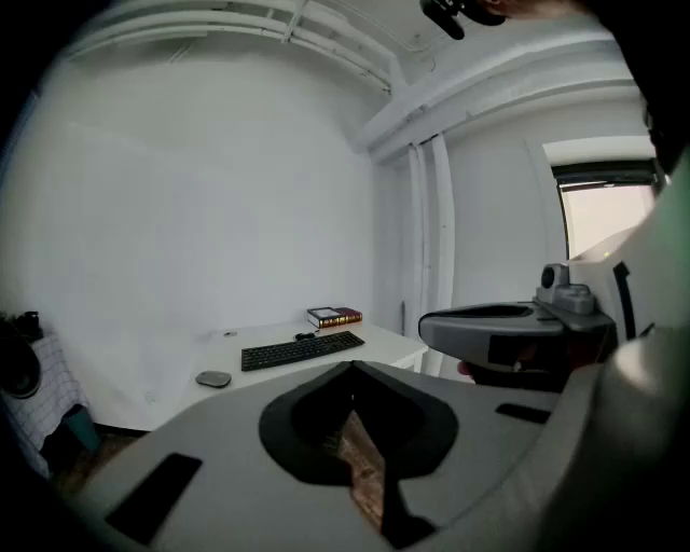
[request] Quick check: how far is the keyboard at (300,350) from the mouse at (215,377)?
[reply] Going straight from the keyboard at (300,350) to the mouse at (215,377) covers 11.1 inches.
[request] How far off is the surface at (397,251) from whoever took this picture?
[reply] The estimated depth of the surface at (397,251) from the camera is 50.7 inches.
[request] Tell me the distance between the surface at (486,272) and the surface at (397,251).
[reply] Going straight from the surface at (486,272) to the surface at (397,251) covers 27.1 inches.
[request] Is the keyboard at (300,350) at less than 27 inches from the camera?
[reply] yes
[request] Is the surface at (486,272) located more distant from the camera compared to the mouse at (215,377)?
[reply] yes
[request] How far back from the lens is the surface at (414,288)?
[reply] The depth at the surface at (414,288) is 39.8 inches.
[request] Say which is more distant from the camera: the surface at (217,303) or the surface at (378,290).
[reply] Comparing the surface at (217,303) with the surface at (378,290), the object at greater depth is the surface at (378,290).
